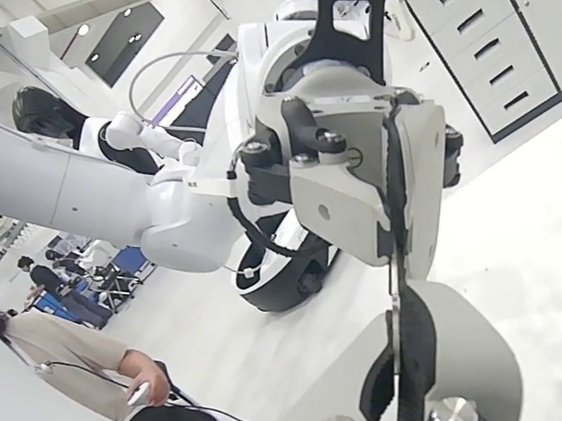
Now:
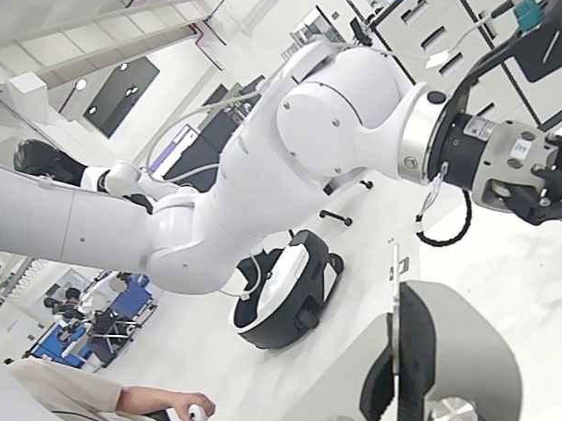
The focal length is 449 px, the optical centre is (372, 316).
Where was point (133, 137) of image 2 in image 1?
[136, 87]
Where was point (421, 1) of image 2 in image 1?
out of view
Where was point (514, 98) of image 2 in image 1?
[534, 61]
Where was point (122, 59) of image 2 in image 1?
[126, 4]
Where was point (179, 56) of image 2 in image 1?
[184, 3]
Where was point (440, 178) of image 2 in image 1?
moved
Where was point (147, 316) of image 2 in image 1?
[149, 273]
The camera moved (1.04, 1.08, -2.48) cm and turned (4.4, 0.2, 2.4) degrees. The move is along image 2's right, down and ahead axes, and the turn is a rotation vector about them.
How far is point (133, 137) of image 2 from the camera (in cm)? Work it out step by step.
In image 1: (136, 87)
Lens distortion: too large to triangulate
Estimated depth ~ 498.5 cm
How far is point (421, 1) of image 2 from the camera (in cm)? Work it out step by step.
In image 1: out of view, so can't triangulate
Estimated depth ~ 183.0 cm
